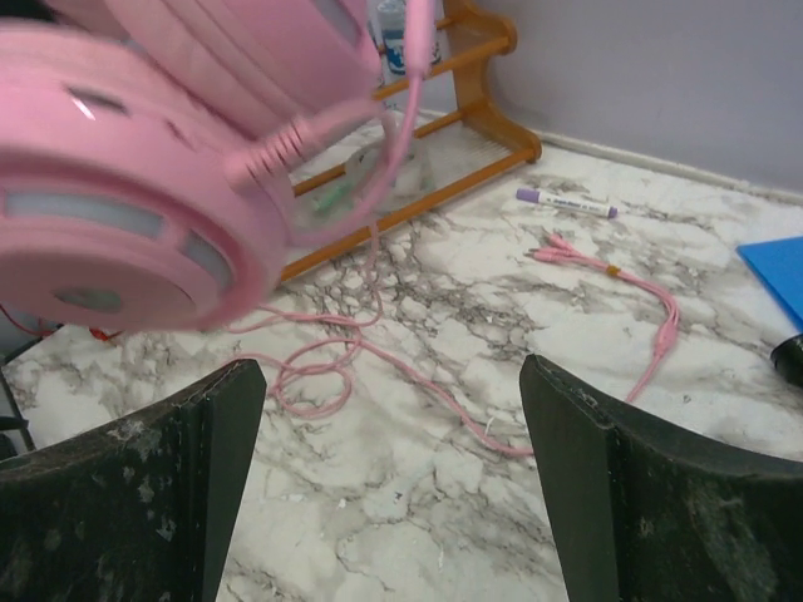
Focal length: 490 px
Quick check: is the gripper on the right side of the ear cup at pixel <88, 63>? Return a boolean.
Answer:
true
In what sideways direction, relative to this photo, does the pink headphones at pixel <146, 195> have to be moved to line up with the gripper?
Answer:
right
Say whether the ear cup at pixel <88, 63> appears up or down from the pink headphones at pixel <146, 195> in the image.
Answer:
up
